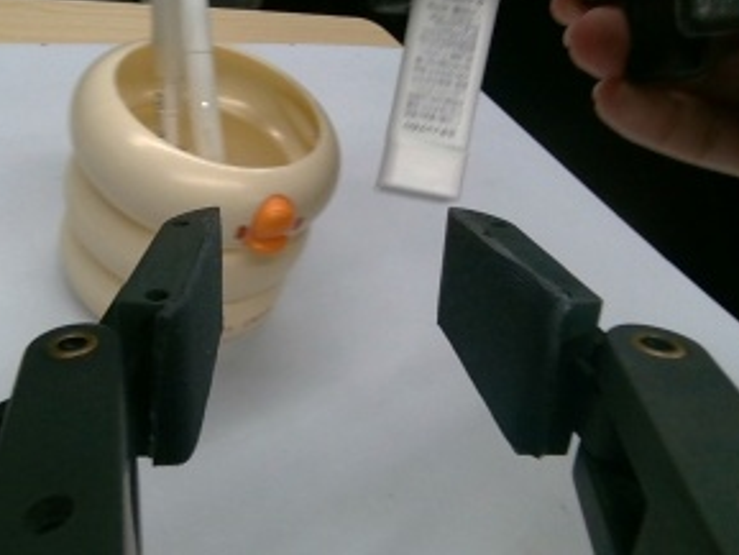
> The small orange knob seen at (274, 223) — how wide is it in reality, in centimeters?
2 cm
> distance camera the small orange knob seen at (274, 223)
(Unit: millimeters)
184 mm
